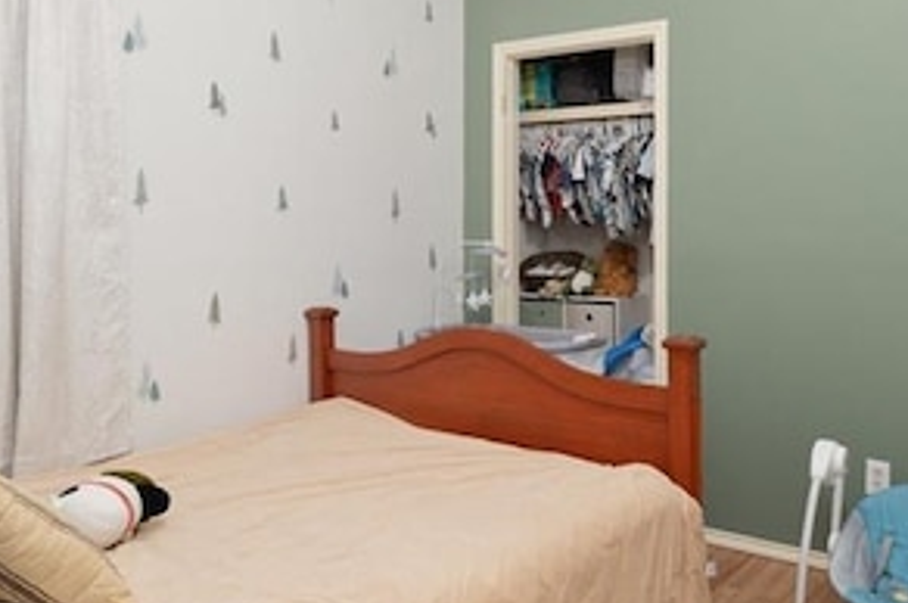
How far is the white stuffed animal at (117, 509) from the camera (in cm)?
191.8
